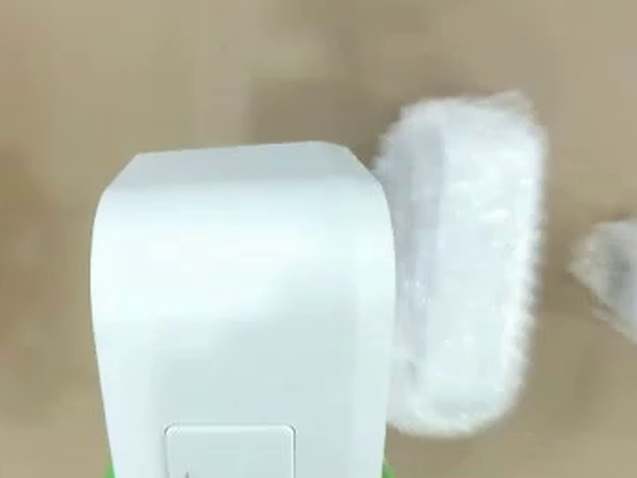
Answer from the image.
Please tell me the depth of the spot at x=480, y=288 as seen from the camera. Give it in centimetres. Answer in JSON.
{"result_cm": 29.3}
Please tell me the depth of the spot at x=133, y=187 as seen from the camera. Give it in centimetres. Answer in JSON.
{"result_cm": 9.5}
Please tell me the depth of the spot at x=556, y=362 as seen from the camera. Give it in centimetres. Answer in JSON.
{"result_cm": 38.7}
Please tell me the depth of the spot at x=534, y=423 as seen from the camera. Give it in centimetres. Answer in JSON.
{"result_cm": 39.4}
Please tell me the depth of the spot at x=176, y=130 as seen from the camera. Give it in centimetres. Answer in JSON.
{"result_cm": 36.0}
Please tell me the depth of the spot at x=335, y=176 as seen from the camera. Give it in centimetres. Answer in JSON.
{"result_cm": 9.7}
